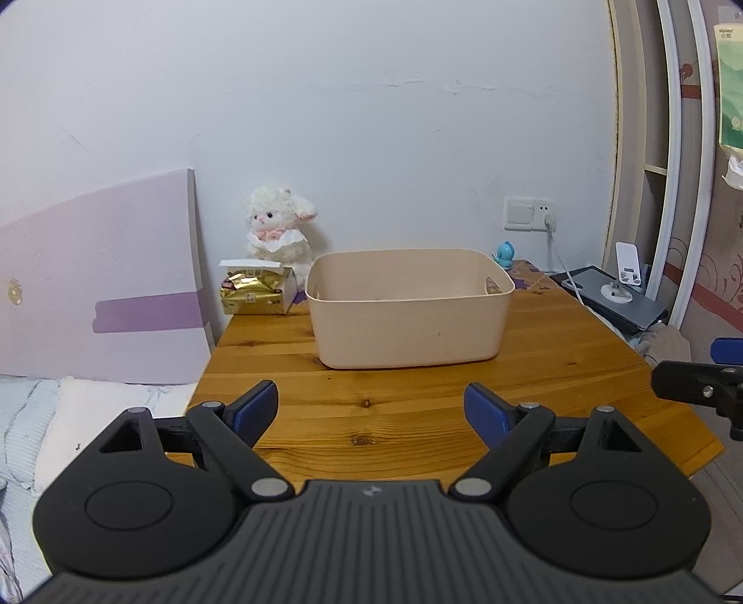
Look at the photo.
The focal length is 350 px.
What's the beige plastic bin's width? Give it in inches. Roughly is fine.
~10 inches.
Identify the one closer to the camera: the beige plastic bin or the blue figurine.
The beige plastic bin.
